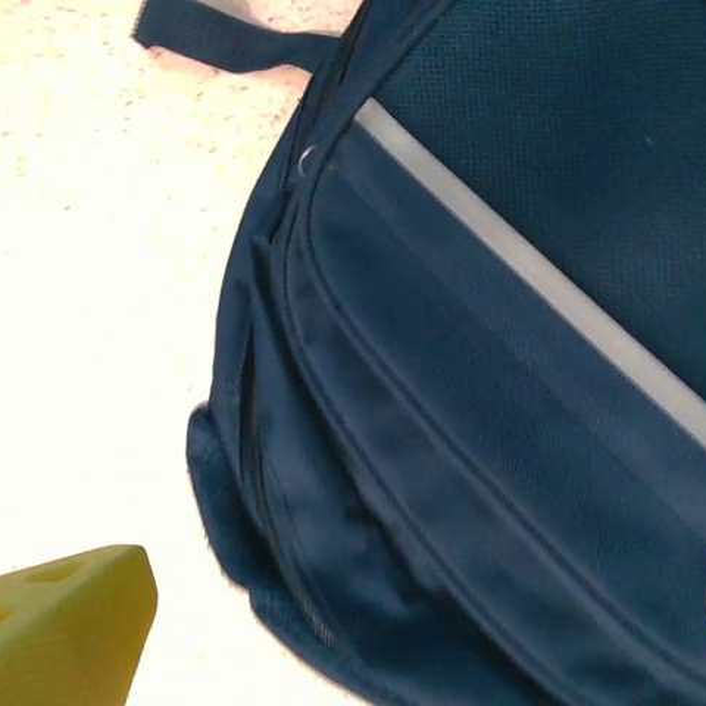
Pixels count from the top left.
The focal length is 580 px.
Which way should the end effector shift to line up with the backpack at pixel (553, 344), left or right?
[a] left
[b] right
b
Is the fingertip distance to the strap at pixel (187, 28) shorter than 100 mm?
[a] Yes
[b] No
b
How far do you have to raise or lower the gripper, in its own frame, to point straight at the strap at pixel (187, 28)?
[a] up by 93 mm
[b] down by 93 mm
a
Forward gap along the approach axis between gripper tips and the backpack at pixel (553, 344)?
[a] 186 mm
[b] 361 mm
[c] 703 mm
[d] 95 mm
d
